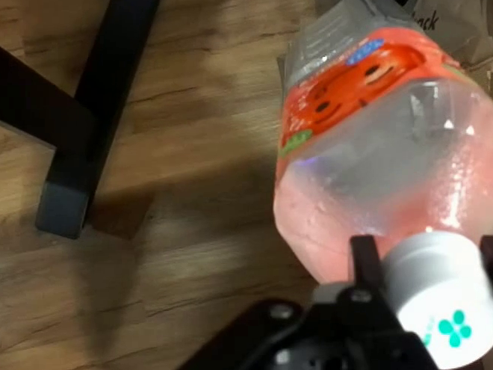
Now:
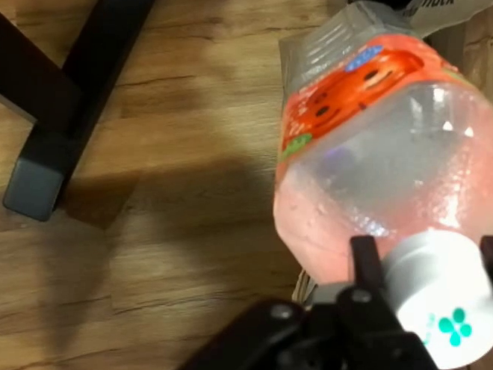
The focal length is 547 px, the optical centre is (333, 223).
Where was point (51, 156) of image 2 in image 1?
[75, 178]
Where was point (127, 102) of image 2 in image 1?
[137, 118]
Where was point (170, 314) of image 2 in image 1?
[198, 312]
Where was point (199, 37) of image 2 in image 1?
[197, 49]
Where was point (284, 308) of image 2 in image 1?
on the gripper
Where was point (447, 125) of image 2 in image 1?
moved
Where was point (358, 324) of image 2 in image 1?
on the gripper
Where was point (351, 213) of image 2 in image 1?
moved
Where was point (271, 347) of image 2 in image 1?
on the gripper
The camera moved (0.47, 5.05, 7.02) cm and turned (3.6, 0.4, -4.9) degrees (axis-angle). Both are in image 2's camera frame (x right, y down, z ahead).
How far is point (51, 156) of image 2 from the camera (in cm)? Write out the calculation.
Same point in image 1: (75, 178)
Lens distortion: small
With the camera's turn undone = (75, 178) rotated by (-3.6, -0.4, 4.9) degrees = (75, 190)
Disparity in y = 190 - 156 = 34 px
Pixels from centre = 190 - 223 = -33 px
Depth = (focal length * move down - pixels from centre * move ahead) / disparity = (547 * 5.05 - (-33) * 7.02) / 34 = (2762.35 - (-231.66)) / 34 = 2994.01 / 34 = 88.1 cm
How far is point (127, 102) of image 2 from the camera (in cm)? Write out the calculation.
Same point in image 1: (137, 118)
Lens distortion: small
With the camera's turn undone = (137, 118) rotated by (-3.6, -0.4, 4.9) degrees = (143, 137)
Disparity in y = 137 - 102 = 35 px
Pixels from centre = 137 - 223 = -86 px
Depth = (focal length * move down - pixels from centre * move ahead) / disparity = (547 * 5.05 - (-86) * 7.02) / 35 = (2762.35 - (-603.72)) / 35 = 3366.07 / 35 = 96.2 cm
